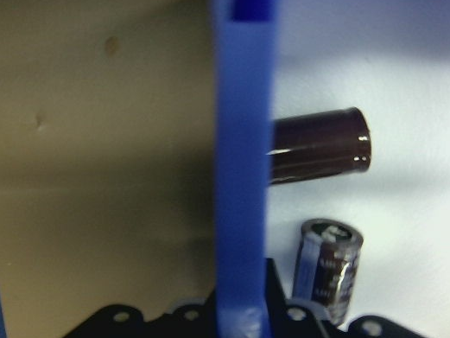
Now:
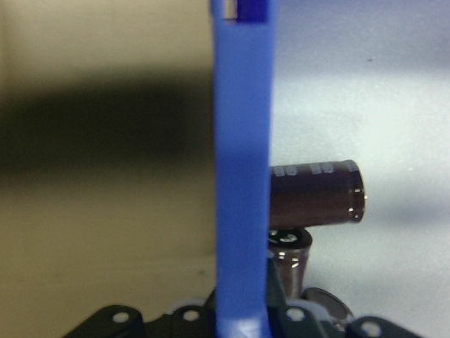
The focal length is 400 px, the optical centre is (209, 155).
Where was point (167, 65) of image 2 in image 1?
out of view
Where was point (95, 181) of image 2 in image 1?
out of view
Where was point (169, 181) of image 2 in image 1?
out of view
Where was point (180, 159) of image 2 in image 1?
out of view
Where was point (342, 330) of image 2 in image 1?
on the gripper
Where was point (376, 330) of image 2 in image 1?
on the gripper
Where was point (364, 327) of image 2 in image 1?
on the gripper
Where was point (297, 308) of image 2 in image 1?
on the gripper
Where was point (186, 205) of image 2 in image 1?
out of view
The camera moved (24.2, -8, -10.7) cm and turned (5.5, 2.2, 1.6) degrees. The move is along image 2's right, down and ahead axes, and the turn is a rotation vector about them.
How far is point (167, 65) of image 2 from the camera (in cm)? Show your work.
In image 1: out of view, so can't triangulate
Depth ≈ 31.2 cm
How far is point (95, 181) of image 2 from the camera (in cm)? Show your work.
In image 1: out of view, so can't triangulate
Depth ≈ 32.9 cm
